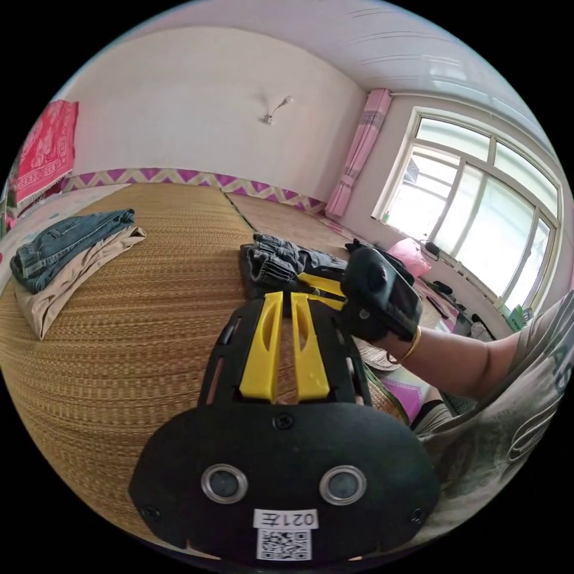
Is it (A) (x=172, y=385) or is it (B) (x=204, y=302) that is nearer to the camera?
(A) (x=172, y=385)

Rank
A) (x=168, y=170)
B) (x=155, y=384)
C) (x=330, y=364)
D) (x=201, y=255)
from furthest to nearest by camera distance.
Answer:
1. (x=168, y=170)
2. (x=201, y=255)
3. (x=155, y=384)
4. (x=330, y=364)

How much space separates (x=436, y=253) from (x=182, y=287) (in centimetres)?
274.3

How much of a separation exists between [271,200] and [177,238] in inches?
93.89

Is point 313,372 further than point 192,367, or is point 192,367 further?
point 192,367

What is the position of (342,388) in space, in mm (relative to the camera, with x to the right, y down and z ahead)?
(22, 40, 61)

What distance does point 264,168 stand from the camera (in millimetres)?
2211

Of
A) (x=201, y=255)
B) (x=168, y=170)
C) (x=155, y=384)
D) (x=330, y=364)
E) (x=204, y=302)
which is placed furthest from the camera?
(x=168, y=170)

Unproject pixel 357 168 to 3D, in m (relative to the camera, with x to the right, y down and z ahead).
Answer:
(1.215, -2.153, 2.353)

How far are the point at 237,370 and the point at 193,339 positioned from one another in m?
0.30

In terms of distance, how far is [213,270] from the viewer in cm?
51.5

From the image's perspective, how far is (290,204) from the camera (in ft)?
9.07

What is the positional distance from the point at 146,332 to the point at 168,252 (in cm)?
35.1

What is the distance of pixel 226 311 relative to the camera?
16.05 inches

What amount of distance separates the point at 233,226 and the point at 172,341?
0.79 meters

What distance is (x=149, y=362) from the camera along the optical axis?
0.759ft

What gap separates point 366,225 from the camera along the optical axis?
251.9cm

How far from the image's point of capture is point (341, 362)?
72 millimetres

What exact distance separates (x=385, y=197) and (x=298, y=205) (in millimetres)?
1505

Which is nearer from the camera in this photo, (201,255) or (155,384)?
(155,384)

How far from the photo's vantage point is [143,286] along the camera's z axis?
1.154 feet

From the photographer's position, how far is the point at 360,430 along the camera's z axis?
4.2cm

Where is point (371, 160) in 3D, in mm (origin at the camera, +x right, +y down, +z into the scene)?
(1411, -2219, 2150)
